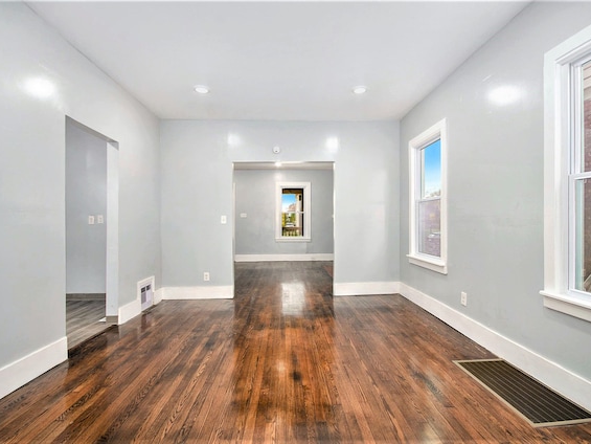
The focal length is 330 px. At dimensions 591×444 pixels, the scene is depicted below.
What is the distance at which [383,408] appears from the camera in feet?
6.25

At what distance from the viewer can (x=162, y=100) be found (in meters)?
4.02

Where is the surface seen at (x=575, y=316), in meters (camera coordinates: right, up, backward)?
(1.65, -0.56, -1.90)

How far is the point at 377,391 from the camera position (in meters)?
2.10

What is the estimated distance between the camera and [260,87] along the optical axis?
11.9ft

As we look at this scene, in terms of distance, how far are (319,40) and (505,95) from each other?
1529 mm

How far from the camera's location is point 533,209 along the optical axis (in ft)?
7.38

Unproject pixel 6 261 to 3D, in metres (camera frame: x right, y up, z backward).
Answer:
(-1.82, -0.25, -2.15)

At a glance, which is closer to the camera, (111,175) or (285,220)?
(111,175)

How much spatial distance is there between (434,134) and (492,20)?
1.44m

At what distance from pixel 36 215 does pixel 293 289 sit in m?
3.72

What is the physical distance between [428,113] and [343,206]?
1.68m

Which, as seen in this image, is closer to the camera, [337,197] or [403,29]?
[403,29]

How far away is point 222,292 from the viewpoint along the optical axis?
15.9 ft

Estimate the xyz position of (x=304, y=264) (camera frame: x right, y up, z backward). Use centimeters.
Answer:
(25, -109, -857)

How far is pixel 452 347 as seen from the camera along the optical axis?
2811 mm

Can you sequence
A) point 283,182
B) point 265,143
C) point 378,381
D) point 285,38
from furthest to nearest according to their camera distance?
point 283,182 → point 265,143 → point 285,38 → point 378,381

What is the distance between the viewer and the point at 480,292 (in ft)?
9.39

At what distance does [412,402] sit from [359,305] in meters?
2.36

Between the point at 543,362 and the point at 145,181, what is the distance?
442 centimetres

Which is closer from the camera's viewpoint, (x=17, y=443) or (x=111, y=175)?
(x=17, y=443)

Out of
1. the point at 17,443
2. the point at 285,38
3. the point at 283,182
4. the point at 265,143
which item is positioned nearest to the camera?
the point at 17,443

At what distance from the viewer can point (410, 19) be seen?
239cm
